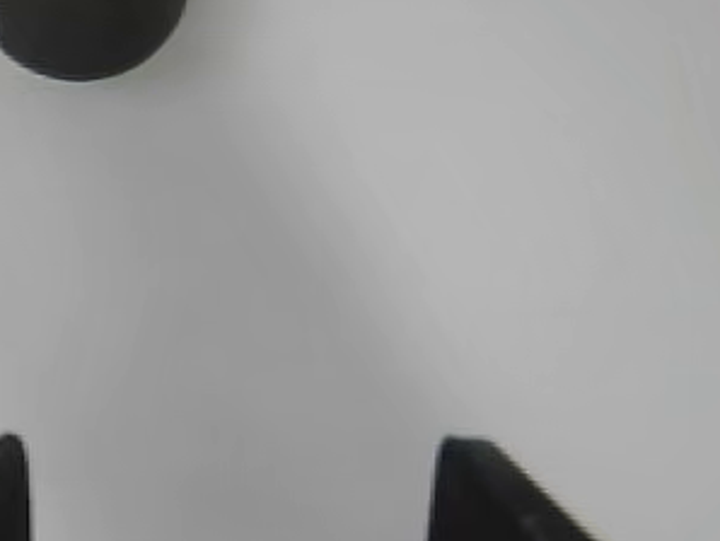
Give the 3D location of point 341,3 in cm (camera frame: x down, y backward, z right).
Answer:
(-9.7, -43.1, -0.6)

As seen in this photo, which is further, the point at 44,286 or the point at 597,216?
the point at 597,216

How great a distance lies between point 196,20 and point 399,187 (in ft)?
0.31

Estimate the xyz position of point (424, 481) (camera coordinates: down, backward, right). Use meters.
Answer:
(0.072, -0.416, 0.021)

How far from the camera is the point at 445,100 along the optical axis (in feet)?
1.43

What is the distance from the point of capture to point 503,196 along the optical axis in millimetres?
435

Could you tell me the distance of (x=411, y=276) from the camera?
42.4 centimetres

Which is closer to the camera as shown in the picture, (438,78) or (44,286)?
(44,286)

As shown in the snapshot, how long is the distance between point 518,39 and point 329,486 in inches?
6.89

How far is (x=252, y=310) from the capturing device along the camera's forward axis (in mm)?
410

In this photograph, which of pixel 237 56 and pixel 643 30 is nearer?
pixel 237 56

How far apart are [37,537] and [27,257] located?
9.3 cm

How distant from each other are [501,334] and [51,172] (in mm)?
167

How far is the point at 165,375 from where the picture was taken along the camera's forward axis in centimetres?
40.1

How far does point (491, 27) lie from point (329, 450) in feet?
0.54

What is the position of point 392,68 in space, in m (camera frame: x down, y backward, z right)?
(-0.073, -0.432, 0.012)

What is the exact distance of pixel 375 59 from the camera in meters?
0.43

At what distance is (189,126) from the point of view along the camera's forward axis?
413 mm

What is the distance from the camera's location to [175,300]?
405 millimetres

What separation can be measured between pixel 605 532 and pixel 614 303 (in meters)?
0.08

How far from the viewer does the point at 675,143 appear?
1.479ft
